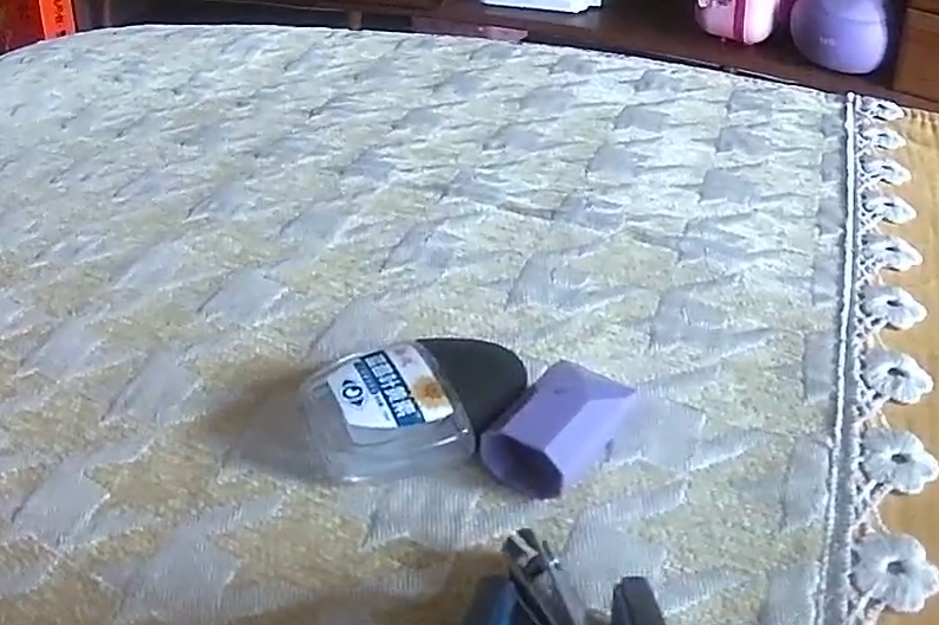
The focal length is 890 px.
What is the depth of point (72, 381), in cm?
22.2
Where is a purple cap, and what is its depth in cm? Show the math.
Position in the image: (568, 416)
Edges: (507, 483), (609, 380)
Apparent span = sqrt((609 - 507)^2 + (483 - 380)^2) = 145 px
Actual span: about 3.5 cm
Depth = focal length * actual span / apparent span = 890 * 3.5 / 145 = 21.5 cm
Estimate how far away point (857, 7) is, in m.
1.27
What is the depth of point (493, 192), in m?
0.30
